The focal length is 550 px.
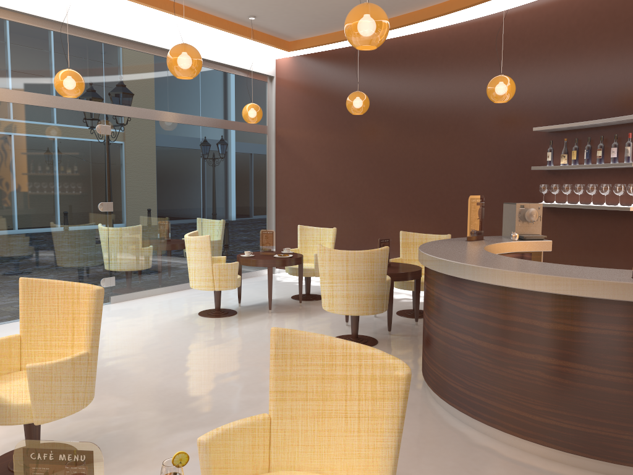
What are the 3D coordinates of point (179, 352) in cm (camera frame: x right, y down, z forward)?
(-130, 110, 522)

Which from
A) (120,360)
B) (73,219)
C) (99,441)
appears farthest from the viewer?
(73,219)

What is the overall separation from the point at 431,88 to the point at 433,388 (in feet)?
16.4

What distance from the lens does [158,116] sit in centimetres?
777

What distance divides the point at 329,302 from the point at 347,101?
9.10ft

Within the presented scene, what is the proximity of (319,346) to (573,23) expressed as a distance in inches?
220

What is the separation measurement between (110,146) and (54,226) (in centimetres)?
128

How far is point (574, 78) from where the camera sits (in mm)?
6100

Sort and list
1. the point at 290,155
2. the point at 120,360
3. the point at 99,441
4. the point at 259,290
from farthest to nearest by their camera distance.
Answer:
the point at 290,155 > the point at 259,290 > the point at 120,360 > the point at 99,441

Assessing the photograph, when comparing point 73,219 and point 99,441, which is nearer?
point 99,441

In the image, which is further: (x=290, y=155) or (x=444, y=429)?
(x=290, y=155)

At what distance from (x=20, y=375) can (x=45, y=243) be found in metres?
3.73

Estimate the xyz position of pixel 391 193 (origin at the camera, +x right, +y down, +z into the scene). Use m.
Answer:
(1.15, -0.67, 8.37)

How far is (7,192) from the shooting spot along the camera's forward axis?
20.3 ft

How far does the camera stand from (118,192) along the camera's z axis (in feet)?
24.1

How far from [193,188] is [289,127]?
2.16m

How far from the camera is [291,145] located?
9.54 meters

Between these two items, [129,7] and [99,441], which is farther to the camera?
[129,7]

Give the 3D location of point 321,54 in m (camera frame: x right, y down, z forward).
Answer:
(0.09, -3.02, 9.02)

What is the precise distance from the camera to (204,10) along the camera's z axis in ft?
24.9

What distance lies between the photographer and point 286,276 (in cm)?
966

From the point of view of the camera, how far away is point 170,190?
803 cm

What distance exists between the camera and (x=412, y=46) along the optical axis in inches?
314
